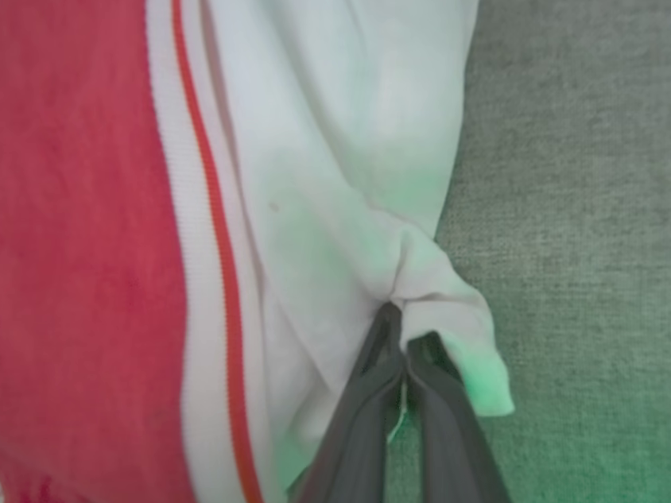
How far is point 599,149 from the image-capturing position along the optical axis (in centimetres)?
7.2

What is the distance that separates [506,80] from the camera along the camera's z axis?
0.255ft

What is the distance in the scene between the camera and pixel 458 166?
0.083 meters

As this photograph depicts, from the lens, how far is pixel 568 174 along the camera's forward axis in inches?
2.94

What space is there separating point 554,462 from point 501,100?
3.12 inches

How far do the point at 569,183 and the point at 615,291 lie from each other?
0.024 m

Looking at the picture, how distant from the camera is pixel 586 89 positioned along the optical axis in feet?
0.236

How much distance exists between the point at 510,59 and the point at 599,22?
0.018 metres

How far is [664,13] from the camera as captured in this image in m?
0.065

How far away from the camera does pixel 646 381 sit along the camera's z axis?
0.236 feet

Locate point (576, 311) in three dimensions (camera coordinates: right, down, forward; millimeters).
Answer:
(50, 13, 76)

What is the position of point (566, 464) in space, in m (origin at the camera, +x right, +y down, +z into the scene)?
(0.050, 0.046, 0.079)

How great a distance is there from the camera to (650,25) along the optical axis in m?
0.066

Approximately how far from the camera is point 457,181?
8.3 cm

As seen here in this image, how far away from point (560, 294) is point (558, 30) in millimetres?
55

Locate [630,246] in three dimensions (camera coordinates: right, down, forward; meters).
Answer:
(0.059, -0.001, 0.071)

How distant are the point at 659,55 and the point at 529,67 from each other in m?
0.025

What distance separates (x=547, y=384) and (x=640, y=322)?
23mm
